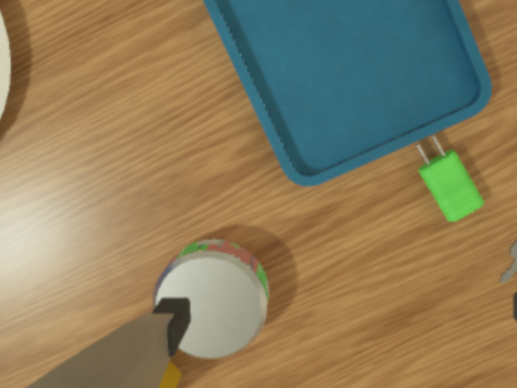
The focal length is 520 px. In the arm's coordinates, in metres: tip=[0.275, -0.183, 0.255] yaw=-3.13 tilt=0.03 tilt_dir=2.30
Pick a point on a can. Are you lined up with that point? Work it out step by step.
Can: at (216, 297)
Where the gripper would land: (314, 159)
Gap right in the image ≈ -0.075 m
Gap up in the image ≈ -0.094 m
Image right, in the arm's axes = (cos(yaw), sin(yaw)) = (cos(-3.13), sin(-3.13)) = (-1.000, -0.012)
Image up, in the arm's axes = (-sin(yaw), cos(yaw)) = (0.012, -1.000)
Move = gap right × image right + gap up × image up = -0.075 × (-1.000, -0.012) + (-0.094) × (0.012, -1.000) = (0.074, 0.095) m
New position = tip + move = (0.275, -0.183) + (0.074, 0.095) = (0.349, -0.088) m
Length of the move = √(0.074² + 0.095²) = 0.120 m
Lined up (within 0.02 m)? 0.120 ≥ 0.02, so no
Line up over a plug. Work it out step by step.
Plug: at (450, 183)
Where the gripper would land: (314, 159)
Gap right in the image ≈ 0.098 m
Gap up in the image ≈ -0.019 m
Image right, in the arm's axes = (cos(yaw), sin(yaw)) = (cos(-3.13), sin(-3.13)) = (-1.000, -0.012)
Image up, in the arm's axes = (-sin(yaw), cos(yaw)) = (0.012, -1.000)
Move = gap right × image right + gap up × image up = 0.098 × (-1.000, -0.012) + (-0.019) × (0.012, -1.000) = (-0.098, 0.018) m
New position = tip + move = (0.275, -0.183) + (-0.098, 0.018) = (0.177, -0.165) m
Length of the move = √((-0.098)² + 0.018²) = 0.100 m
Lined up before moving (within 0.02 m)? 0.100 ≥ 0.02, so no
